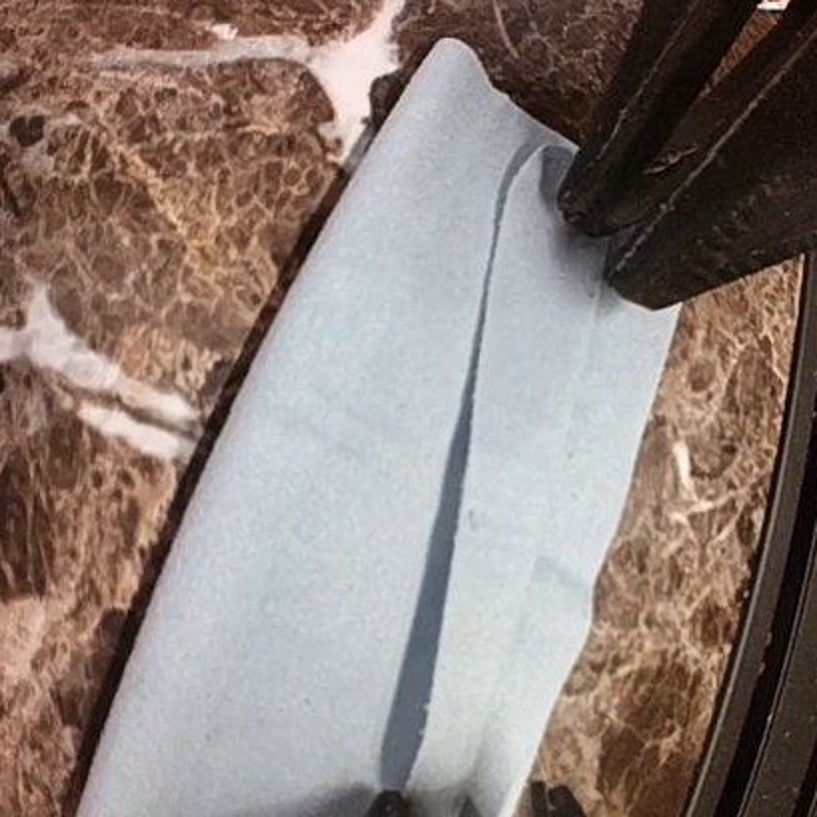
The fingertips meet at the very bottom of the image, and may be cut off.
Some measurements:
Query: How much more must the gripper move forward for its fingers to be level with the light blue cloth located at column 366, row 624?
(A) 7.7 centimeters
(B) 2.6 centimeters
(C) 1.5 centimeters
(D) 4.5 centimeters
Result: C
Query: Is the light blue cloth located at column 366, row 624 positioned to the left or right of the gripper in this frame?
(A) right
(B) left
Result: B
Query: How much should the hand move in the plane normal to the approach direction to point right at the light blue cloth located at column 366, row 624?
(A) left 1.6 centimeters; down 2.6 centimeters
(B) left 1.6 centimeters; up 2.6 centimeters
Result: B
